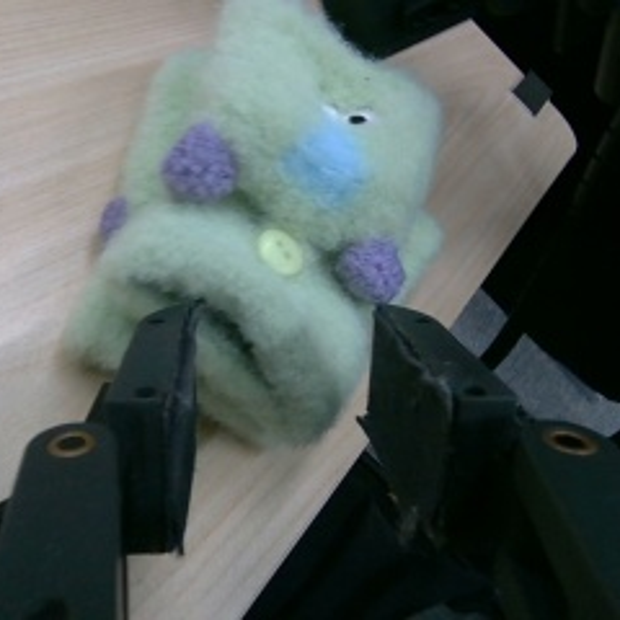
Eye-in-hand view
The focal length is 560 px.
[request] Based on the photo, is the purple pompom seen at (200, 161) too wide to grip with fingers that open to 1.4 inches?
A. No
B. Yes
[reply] A.
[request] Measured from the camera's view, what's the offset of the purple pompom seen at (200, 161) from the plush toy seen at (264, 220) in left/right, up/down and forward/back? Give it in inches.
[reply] Left 0.5 inches, up 0.5 inches, back 0.2 inches
